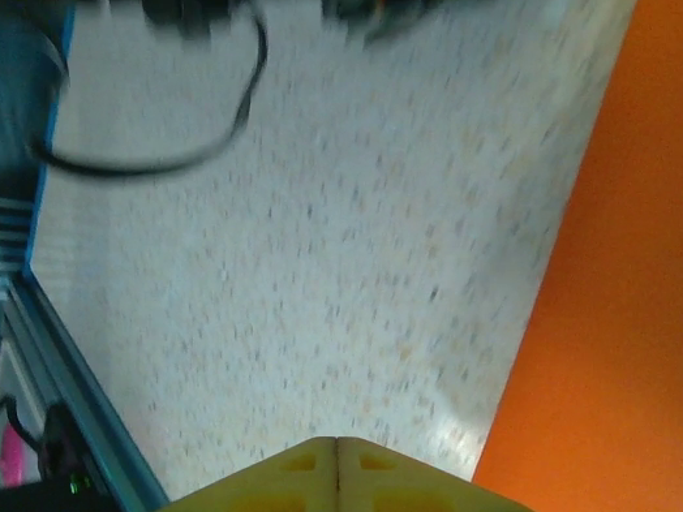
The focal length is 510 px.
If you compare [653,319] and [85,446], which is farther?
[85,446]

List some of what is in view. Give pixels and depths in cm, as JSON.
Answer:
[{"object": "paper", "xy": [643, 296], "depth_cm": 13.2}]

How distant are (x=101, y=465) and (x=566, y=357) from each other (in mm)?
342

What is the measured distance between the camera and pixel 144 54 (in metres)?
0.356

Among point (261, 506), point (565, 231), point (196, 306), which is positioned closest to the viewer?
point (261, 506)

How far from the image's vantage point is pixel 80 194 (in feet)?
1.400

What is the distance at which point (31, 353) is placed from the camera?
493 millimetres

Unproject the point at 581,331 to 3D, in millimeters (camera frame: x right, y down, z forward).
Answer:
(67, 21, 142)

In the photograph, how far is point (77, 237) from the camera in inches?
16.75

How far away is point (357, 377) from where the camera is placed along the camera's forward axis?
0.198 meters

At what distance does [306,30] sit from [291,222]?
0.286 ft

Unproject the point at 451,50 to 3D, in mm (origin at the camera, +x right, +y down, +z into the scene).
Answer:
(38, -71, 179)

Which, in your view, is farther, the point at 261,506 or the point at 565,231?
the point at 565,231

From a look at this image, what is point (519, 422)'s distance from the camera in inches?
5.99

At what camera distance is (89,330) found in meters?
0.395

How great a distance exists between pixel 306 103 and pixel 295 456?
0.181 metres

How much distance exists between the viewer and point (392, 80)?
19.7cm

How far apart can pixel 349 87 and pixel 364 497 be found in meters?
0.176
